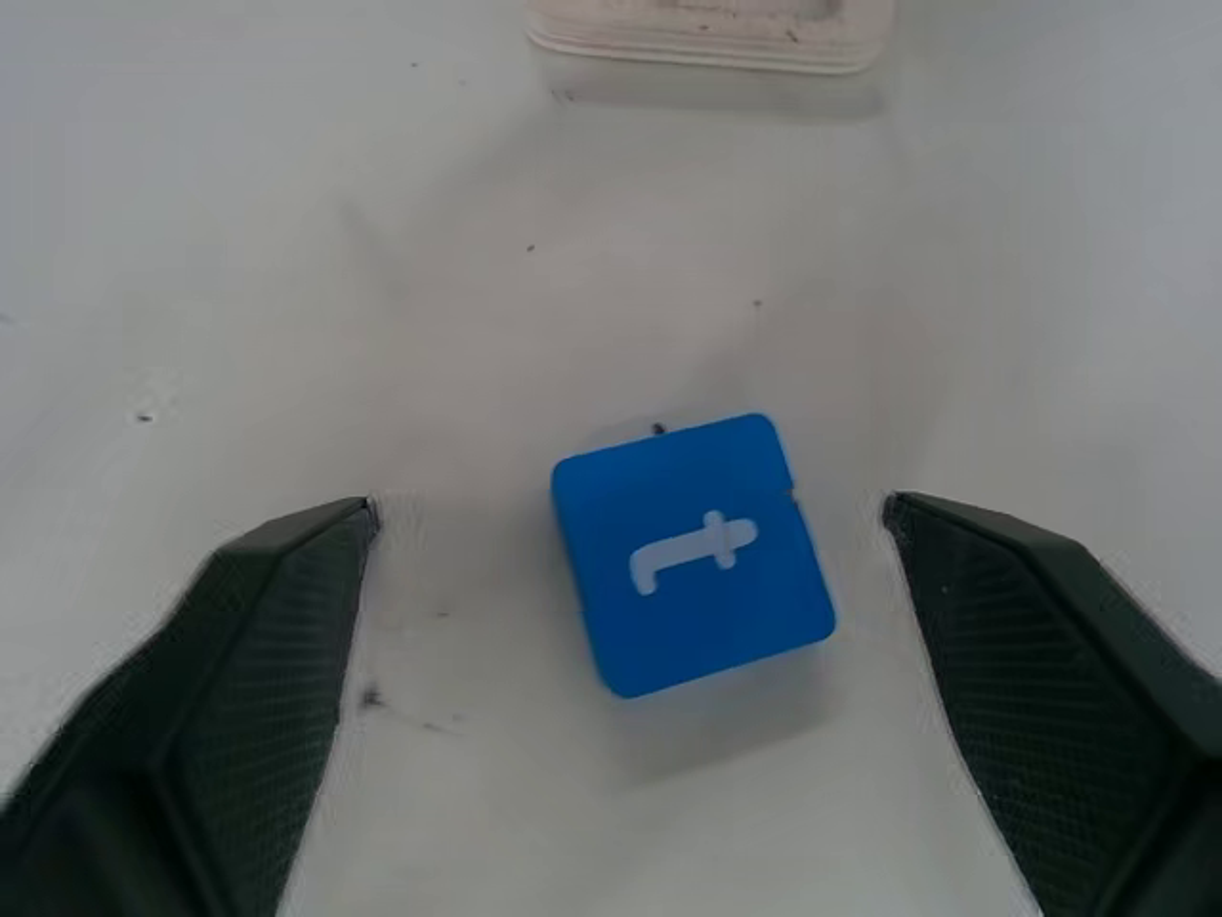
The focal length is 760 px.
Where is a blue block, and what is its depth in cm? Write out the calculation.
Pixel: (694, 558)
Opposite edges: (653, 436), (724, 668)
Size in pixels = sqrt((724 - 653)^2 + (668 - 436)^2) = 243 px
Physical size: about 3.1 cm
Distance = focal length * physical size / size in pixels = 760 * 3.1 / 243 = 9.7 cm
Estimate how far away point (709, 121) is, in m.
0.132
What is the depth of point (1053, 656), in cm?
6.7
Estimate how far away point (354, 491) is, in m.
0.109
